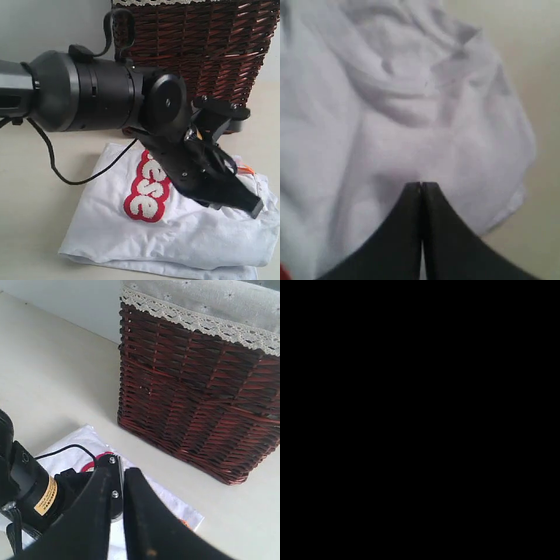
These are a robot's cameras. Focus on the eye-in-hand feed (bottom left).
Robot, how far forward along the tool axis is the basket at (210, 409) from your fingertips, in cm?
29.8 cm
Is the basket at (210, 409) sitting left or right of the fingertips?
Right
